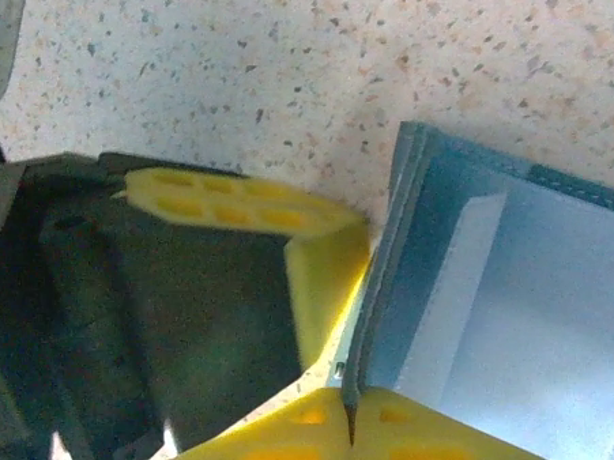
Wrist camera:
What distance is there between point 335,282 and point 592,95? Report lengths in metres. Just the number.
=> 0.074
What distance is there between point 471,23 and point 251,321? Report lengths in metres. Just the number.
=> 0.089
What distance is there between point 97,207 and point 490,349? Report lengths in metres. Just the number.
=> 0.101
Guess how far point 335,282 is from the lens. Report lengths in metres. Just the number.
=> 0.128
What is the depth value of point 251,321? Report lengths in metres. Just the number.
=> 0.116
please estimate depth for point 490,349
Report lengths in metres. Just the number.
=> 0.138
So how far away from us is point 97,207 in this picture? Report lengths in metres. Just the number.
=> 0.109
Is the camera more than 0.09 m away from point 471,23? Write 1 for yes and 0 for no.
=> 1
